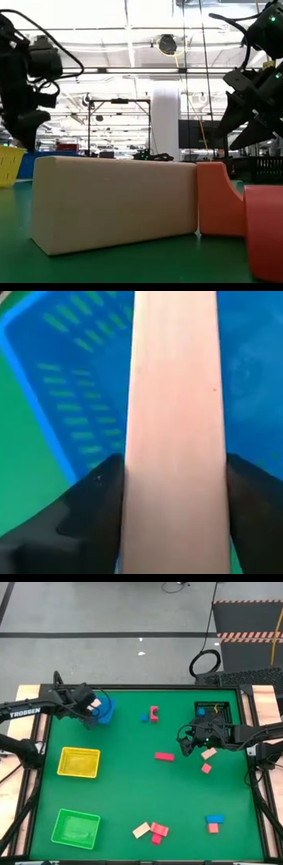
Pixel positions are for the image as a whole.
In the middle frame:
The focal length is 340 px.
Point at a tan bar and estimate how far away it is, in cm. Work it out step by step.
Position in the image: (174, 412)
Edge pixels: (126, 426), (223, 426)
Apparent size = 223 − 126 = 97 px
Real size ≈ 2.7 cm
Depth = focal length × real size / apparent size = 340 × 2.7 / 97 = 9.5 cm
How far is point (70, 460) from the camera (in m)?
0.124
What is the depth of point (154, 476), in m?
0.089
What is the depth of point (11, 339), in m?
0.136
